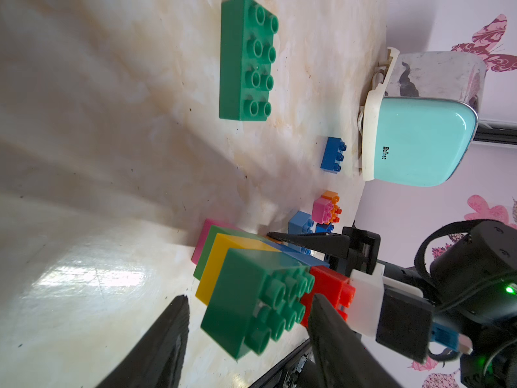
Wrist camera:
To line the gripper up with the green end brick at [250, 25], it needs to move 0.002 m right.
Projected onto the approach axis, the distance from the fingertips to the green end brick at [250, 25] comes to 0.088 m.
In the tool frame, the up-or-down offset from the tool line to the green end brick at [250, 25] is 0.109 m up.
